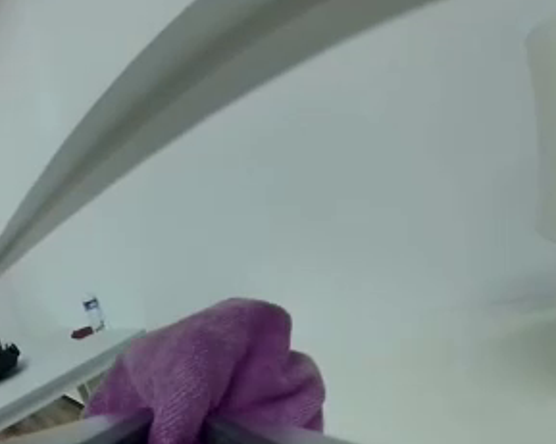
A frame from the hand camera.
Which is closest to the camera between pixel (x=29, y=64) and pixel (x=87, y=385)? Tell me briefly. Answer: The closer one is pixel (x=29, y=64).
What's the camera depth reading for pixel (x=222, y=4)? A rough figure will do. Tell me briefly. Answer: Approximately 21 inches.
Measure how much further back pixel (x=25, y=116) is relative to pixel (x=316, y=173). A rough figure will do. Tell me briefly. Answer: Just about 9 inches.
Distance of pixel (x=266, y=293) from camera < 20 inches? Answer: no
